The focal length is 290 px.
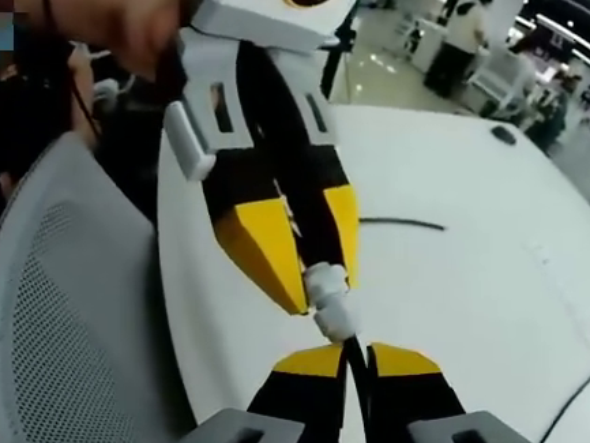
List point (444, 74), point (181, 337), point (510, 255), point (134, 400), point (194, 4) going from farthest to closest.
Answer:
point (444, 74), point (510, 255), point (181, 337), point (134, 400), point (194, 4)

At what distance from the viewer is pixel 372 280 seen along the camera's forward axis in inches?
13.14

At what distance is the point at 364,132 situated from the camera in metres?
0.552

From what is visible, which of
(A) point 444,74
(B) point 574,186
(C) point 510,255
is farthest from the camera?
(A) point 444,74

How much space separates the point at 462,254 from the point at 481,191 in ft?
0.684

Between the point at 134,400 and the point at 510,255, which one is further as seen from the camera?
the point at 510,255

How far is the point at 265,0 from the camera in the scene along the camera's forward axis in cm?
9.8

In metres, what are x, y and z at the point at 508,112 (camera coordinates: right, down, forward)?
(2.038, -1.060, 2.083)

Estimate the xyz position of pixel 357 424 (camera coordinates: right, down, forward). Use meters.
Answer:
(0.049, 0.194, 0.220)

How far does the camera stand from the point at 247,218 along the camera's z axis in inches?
4.13

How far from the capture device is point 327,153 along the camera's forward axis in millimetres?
143

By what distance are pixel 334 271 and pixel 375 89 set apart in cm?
298.1

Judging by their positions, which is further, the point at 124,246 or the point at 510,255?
the point at 510,255

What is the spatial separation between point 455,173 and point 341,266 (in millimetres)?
518

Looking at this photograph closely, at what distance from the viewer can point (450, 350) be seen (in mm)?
278

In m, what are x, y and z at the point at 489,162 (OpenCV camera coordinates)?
(0.485, -0.145, 0.595)

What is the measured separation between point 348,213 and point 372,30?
5.048 m

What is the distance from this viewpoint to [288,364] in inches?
3.43

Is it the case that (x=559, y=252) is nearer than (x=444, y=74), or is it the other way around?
(x=559, y=252)

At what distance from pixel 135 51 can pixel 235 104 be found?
8.8 cm

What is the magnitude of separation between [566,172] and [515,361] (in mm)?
914

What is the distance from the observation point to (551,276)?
1.227 feet

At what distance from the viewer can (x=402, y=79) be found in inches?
118.63
